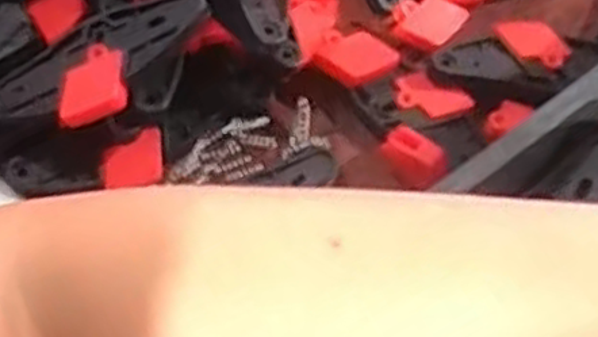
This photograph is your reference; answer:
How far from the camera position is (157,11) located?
440 millimetres

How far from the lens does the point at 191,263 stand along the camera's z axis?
24.8 cm

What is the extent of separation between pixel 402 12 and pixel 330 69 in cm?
6.2

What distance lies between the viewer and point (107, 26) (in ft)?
1.456

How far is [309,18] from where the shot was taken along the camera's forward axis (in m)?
0.509

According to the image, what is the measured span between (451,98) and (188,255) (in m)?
0.280

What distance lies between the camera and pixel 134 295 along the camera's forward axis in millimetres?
248

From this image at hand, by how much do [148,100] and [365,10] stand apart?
165mm

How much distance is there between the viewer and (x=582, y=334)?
0.808 ft

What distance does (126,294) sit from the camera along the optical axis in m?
0.248

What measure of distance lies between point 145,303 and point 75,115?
0.673ft

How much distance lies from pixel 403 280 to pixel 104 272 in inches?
3.31

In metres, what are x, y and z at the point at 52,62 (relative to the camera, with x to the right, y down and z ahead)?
(-0.127, -0.054, 0.447)

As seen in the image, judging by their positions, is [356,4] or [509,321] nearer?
[509,321]

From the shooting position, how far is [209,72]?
0.480 meters

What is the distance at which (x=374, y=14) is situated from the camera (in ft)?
1.779

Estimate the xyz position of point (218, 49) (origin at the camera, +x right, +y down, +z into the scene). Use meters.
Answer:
(-0.045, -0.066, 0.490)

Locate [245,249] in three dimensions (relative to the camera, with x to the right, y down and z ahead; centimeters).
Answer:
(-1.5, 2.3, 24.9)

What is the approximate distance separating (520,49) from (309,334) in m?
0.310
